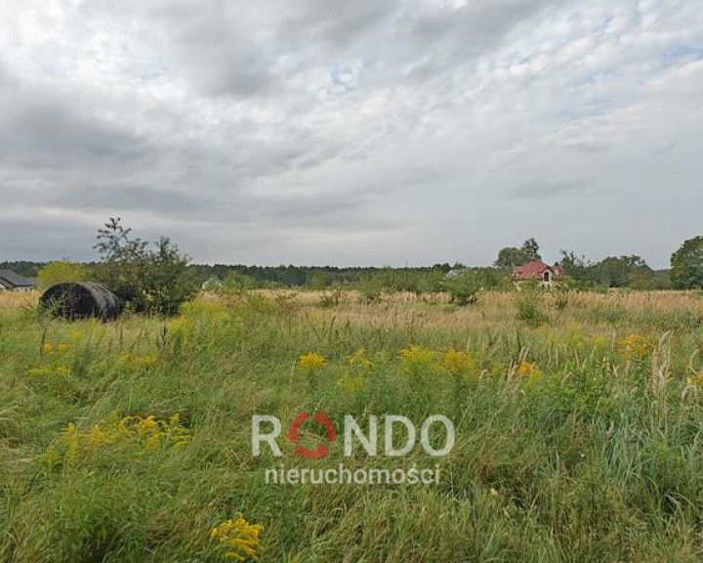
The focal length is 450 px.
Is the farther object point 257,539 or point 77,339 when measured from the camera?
point 77,339

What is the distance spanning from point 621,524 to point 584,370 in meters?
1.71

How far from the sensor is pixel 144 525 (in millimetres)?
2031

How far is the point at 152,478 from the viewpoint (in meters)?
2.46

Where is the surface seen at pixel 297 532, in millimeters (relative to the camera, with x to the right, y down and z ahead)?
(-274, 1267, 2260)

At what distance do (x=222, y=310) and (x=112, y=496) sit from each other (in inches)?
248

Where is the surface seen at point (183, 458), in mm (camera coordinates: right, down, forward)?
(-1040, 1095, 2760)

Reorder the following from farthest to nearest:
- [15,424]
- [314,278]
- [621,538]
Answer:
1. [314,278]
2. [15,424]
3. [621,538]

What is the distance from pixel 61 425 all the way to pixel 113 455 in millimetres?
1183

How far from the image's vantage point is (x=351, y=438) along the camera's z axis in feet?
11.0

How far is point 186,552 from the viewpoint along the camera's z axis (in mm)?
2023

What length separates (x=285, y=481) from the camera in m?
2.67

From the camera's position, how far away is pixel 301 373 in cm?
508

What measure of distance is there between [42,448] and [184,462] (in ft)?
3.46

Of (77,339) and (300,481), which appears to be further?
(77,339)

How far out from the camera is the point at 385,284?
23.5 meters

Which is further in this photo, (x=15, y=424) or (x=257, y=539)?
(x=15, y=424)

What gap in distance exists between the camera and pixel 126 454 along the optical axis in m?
2.60

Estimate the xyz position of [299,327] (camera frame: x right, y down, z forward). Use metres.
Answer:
(-0.94, 0.83, 8.02)

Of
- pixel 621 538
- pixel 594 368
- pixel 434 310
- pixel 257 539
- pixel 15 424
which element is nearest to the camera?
pixel 257 539

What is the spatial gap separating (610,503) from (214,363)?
402cm

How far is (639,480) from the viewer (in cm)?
285

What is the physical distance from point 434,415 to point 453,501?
104 centimetres
